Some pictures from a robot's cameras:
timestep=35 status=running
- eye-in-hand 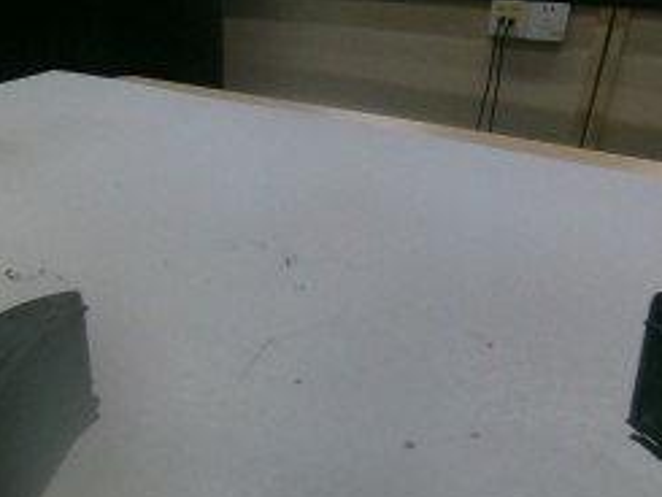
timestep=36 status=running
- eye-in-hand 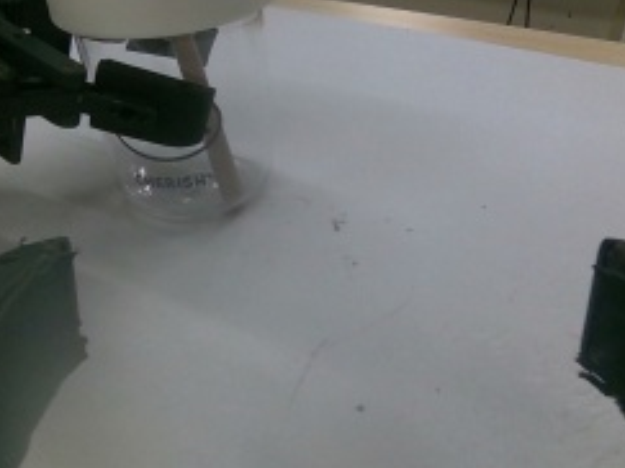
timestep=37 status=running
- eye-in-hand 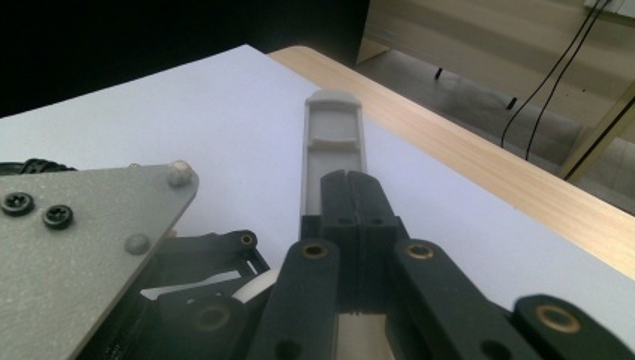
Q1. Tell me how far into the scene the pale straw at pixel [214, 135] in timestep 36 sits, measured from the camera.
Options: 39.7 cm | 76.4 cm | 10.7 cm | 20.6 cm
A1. 20.6 cm

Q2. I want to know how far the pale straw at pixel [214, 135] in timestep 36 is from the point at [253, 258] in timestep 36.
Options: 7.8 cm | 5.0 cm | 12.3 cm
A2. 5.0 cm

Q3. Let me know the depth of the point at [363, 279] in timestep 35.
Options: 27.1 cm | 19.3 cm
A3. 27.1 cm

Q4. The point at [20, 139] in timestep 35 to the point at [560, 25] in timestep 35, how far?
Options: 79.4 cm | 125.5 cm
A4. 125.5 cm

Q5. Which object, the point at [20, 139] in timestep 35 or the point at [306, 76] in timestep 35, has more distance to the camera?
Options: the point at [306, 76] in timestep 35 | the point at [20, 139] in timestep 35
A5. the point at [306, 76] in timestep 35

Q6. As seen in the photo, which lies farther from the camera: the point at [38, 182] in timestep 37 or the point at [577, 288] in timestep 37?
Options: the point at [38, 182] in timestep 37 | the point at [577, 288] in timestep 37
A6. the point at [577, 288] in timestep 37

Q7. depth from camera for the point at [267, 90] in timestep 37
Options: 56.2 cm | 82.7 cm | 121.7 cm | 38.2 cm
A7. 38.2 cm

